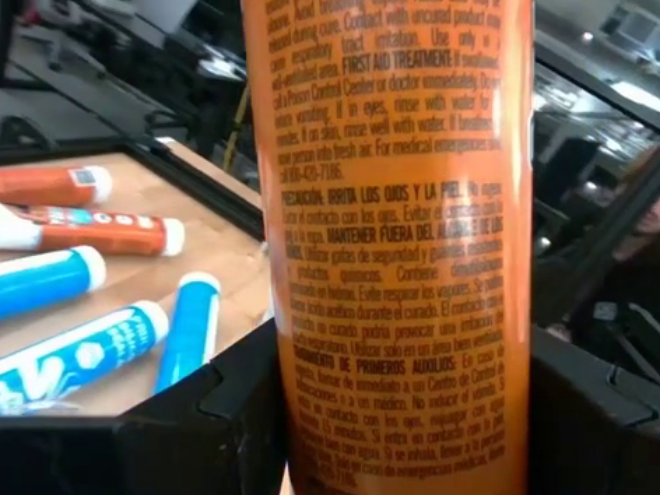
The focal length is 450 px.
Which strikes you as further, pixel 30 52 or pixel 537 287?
pixel 30 52

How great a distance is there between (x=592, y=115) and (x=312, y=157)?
3970 millimetres

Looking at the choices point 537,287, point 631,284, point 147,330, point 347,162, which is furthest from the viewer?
point 631,284

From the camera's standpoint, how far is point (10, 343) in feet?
1.279

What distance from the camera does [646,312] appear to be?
802mm

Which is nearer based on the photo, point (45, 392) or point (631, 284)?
point (45, 392)

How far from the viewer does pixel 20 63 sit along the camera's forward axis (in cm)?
329.9

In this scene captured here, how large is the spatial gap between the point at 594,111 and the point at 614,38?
0.497 meters

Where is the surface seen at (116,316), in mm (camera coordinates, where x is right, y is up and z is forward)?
(-193, -63, 412)

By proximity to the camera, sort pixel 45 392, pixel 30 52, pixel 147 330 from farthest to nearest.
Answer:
pixel 30 52 > pixel 147 330 > pixel 45 392

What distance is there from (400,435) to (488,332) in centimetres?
1.9

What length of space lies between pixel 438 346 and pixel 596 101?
3965 millimetres

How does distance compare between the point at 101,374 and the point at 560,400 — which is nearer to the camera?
the point at 560,400

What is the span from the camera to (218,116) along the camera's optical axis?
8.647 ft

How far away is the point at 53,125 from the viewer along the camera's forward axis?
2784mm

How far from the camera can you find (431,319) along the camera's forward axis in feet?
0.196

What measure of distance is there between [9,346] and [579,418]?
1.489 feet

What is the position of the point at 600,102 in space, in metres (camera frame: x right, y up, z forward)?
(2.014, 1.078, 3.309)

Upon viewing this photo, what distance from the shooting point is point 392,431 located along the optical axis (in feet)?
0.204

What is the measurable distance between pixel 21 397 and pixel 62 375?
31 mm

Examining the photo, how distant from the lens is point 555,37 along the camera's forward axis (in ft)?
10.713

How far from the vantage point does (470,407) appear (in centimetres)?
6.2

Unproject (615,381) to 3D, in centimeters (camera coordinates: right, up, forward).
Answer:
(4.4, -2.0, 6.8)
